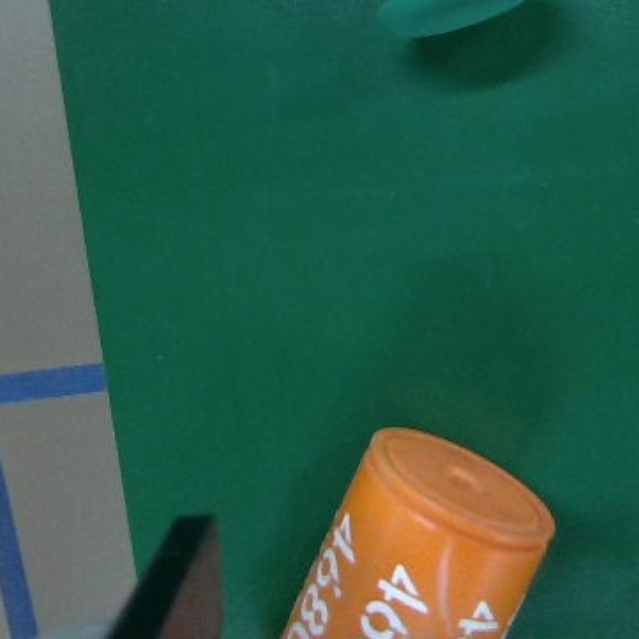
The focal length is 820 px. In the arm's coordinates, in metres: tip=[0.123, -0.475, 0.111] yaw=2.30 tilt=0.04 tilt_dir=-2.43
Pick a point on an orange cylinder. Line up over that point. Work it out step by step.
Orange cylinder: at (436, 542)
Where the gripper would land: (459, 509)
Gap right in the image: about -0.005 m
Gap up in the image: about -0.005 m
Image right, in the arm's axes = (cos(yaw), sin(yaw)) = (cos(2.30), sin(2.30)) = (-0.666, 0.746)
Image up, in the arm's axes = (-sin(yaw), cos(yaw)) = (-0.746, -0.666)
Move = gap right * image right + gap up * image up = -0.005 * (-0.666, 0.746) + (-0.005) * (-0.746, -0.666) = (0.007, 0.000) m
Goal = tip + move = (0.123, -0.475) + (0.007, 0.000) = (0.130, -0.475) m
Distance to move = sqrt(0.007^2 + 0.000^2) = 0.007 m
Lined up before moving (within 0.02 m)? 0.007 < 0.02, so yes
